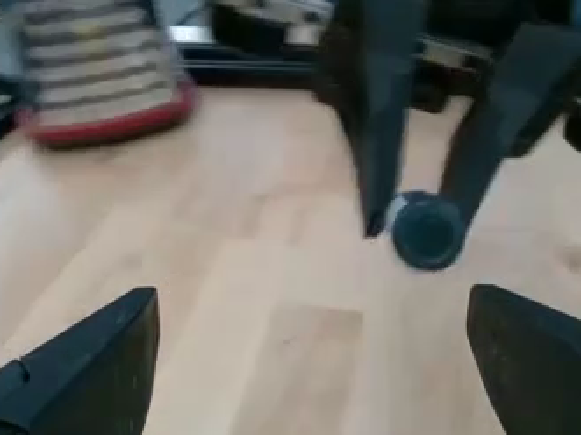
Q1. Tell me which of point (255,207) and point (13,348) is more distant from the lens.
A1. point (255,207)

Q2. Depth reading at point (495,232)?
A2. approximately 0.361 metres

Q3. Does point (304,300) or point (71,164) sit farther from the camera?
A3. point (71,164)

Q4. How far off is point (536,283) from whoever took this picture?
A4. approximately 0.324 metres

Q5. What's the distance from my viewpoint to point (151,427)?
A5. approximately 0.260 metres

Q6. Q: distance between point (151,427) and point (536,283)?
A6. approximately 0.218 metres

